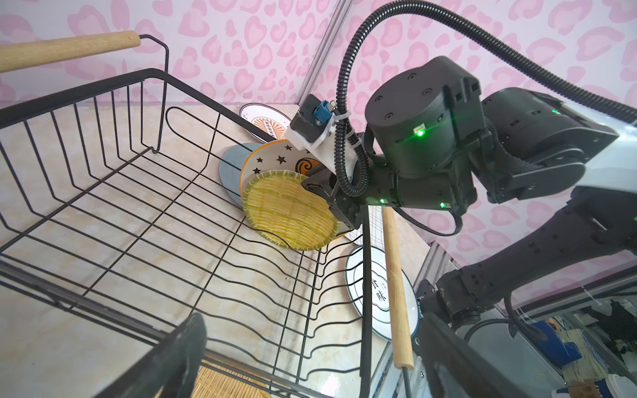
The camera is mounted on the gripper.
Q1. Would lining up on the dish rack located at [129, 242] mean heading right?
A1. No

Q2. How far does the yellow woven plate located at [284, 210] sit from the gripper fingertips (inches)? A rough figure will do.
A2. 12

Q3. Quick check: fingertips to the dish rack, along the approach axis, how far (inches)? A rough figure will do.
A3. 8

